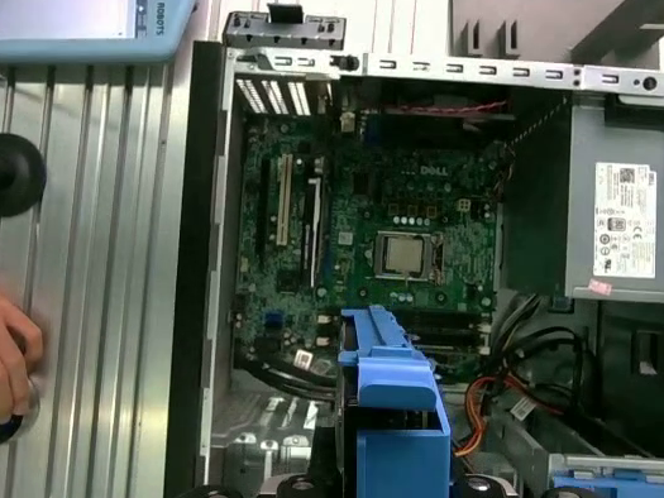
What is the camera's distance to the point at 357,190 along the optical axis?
478mm

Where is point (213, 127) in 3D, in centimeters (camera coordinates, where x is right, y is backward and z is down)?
(-7.7, -33.0, -8.0)

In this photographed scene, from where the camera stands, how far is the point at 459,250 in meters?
0.472

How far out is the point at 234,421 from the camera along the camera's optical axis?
1.222ft

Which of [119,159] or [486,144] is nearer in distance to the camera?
[486,144]

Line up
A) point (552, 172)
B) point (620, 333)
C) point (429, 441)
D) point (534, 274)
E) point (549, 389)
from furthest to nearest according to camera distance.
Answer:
point (549, 389)
point (620, 333)
point (534, 274)
point (552, 172)
point (429, 441)

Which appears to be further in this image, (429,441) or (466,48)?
(466,48)

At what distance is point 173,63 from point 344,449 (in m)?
0.483

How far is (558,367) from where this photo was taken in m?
0.475

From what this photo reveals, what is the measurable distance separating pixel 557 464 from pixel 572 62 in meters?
0.379

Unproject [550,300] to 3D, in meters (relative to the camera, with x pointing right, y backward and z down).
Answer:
(0.213, -0.476, 0.050)

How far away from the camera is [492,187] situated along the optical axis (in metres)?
0.474

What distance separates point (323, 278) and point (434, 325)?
0.114 metres

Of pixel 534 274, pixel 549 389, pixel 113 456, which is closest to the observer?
pixel 534 274

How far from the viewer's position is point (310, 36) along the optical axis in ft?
1.207

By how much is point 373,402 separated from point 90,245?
46.7 centimetres

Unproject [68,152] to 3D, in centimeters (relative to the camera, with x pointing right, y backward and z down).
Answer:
(-26.3, -51.0, -9.7)

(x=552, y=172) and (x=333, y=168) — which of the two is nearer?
(x=552, y=172)

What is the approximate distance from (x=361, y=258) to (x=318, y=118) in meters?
0.138

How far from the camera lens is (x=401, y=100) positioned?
34.3 cm

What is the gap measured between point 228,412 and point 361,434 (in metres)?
0.311

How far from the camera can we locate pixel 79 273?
50.5 centimetres

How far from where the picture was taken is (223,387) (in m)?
0.421
